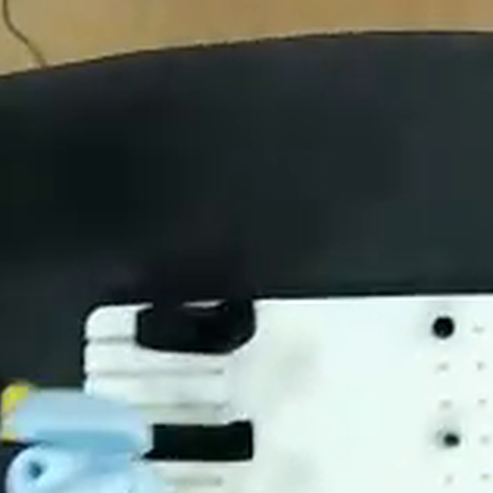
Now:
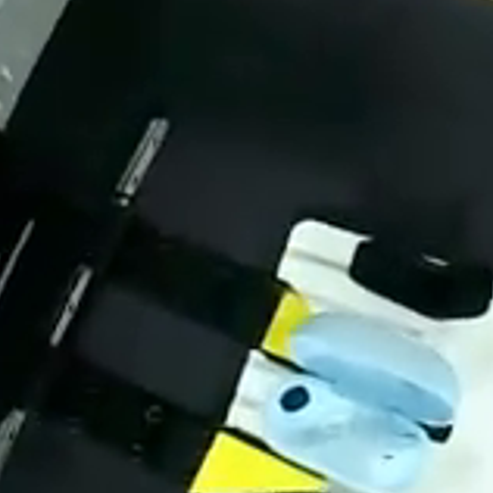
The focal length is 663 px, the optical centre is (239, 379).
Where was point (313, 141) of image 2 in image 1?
[91, 236]
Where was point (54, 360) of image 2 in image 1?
out of view
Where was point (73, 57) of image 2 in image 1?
out of view
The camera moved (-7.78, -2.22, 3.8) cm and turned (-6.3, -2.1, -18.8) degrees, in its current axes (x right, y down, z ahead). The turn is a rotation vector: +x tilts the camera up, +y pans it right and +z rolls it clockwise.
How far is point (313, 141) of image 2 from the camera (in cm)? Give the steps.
In image 1: (91, 236)
Lens distortion: too large to triangulate
Estimated depth ~ 34.7 cm
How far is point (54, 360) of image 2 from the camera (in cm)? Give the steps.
In image 1: out of view, so can't triangulate
Estimated depth ~ 19.4 cm
